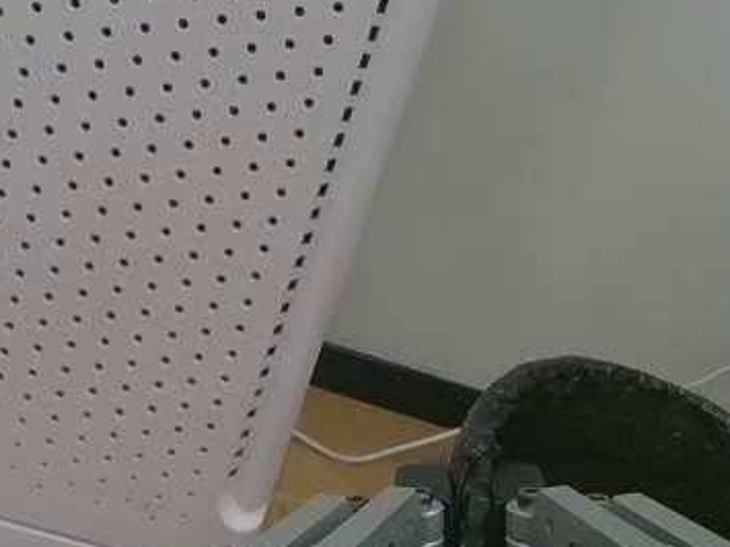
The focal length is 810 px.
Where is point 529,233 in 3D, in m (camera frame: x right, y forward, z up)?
(0.189, 0.923, 0.045)

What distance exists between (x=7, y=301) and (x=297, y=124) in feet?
0.609

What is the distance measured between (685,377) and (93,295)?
0.755 m

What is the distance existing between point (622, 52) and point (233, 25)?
0.578 meters

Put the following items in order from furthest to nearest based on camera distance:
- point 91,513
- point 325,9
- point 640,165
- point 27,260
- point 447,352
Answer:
1. point 447,352
2. point 640,165
3. point 91,513
4. point 27,260
5. point 325,9

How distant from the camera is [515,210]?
0.915 metres

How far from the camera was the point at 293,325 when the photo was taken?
0.460 m

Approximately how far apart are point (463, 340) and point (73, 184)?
2.018 feet

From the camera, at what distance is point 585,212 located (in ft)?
2.988

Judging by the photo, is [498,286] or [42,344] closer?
[42,344]

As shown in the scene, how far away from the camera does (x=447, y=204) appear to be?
36.15 inches

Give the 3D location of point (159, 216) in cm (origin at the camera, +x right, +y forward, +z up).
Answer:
(-10.6, 43.1, 2.9)

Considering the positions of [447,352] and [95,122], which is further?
[447,352]

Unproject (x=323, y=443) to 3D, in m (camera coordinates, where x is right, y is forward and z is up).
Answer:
(-0.044, 0.883, -0.185)

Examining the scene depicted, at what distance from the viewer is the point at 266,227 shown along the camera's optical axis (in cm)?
43.0

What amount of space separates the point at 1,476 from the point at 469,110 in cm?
59.3

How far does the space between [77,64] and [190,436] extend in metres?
0.210

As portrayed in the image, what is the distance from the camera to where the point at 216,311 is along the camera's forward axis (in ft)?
1.463

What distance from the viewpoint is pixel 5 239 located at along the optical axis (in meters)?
0.439

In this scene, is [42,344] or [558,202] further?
[558,202]

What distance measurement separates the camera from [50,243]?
43.9 cm

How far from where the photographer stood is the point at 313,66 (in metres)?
0.403

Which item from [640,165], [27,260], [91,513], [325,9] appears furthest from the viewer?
[640,165]
